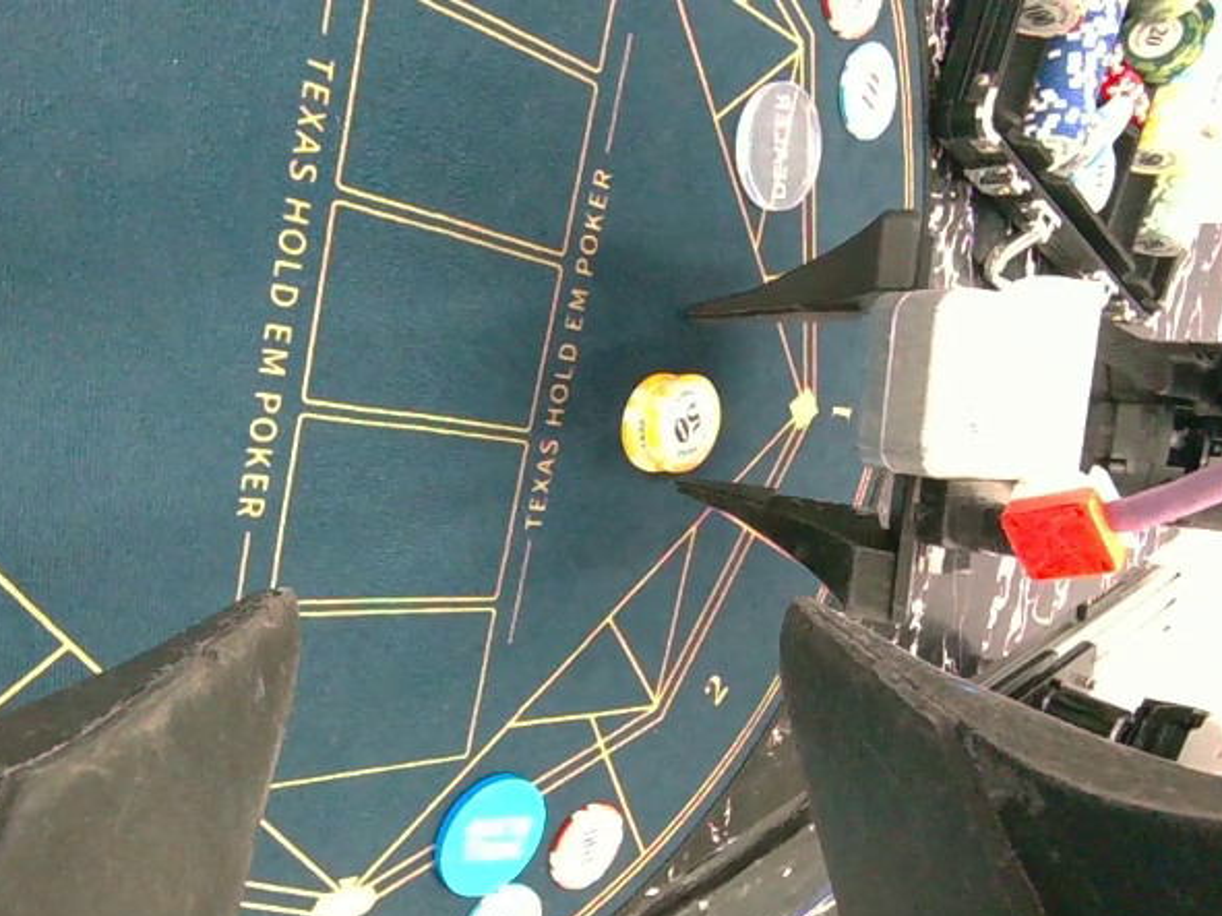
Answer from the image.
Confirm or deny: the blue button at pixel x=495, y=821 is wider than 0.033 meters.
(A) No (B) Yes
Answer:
B
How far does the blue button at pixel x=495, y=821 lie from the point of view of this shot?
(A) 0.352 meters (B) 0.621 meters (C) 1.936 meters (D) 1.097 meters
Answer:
A
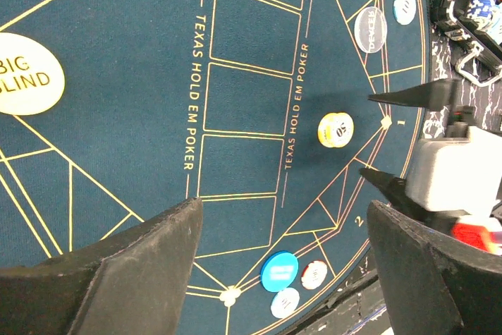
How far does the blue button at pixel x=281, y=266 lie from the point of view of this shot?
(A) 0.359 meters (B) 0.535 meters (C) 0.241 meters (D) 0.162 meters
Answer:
A
